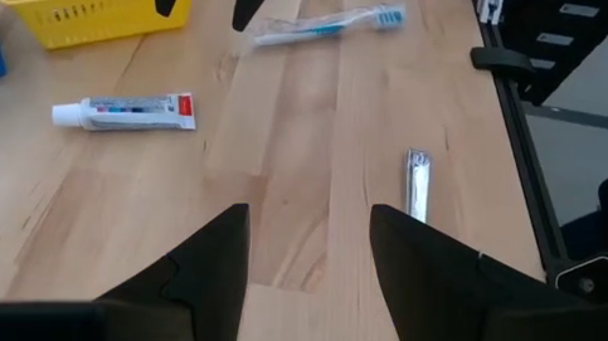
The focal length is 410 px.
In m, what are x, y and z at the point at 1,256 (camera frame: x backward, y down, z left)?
(-0.236, 0.052, 0.184)

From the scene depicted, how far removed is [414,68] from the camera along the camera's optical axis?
1.282 feet

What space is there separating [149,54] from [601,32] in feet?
1.887

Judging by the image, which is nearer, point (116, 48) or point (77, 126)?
point (77, 126)

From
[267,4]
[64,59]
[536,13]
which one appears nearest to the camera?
[64,59]

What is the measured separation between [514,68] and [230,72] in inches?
10.66

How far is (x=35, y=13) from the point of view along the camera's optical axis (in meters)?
0.297

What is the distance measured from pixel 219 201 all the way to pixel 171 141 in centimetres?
6.5

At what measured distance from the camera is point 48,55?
0.334 metres

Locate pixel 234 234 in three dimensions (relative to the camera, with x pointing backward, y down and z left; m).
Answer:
(-0.086, 0.014, 0.015)

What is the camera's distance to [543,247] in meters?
0.298

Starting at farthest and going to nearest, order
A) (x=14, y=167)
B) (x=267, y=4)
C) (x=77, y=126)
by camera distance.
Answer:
(x=267, y=4) → (x=77, y=126) → (x=14, y=167)

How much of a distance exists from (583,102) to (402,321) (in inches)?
76.71

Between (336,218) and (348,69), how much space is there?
156mm

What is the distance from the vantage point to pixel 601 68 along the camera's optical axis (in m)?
1.821

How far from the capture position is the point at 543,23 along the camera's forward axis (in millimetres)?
553

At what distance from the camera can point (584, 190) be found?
141.3 centimetres

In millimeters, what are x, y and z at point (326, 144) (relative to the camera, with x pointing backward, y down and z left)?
(-323, -21, -17)

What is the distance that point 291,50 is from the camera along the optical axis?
14.98 inches

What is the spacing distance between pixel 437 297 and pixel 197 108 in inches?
11.14

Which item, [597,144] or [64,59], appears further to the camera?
[597,144]

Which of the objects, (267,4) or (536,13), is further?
(536,13)

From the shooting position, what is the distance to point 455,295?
6.8cm
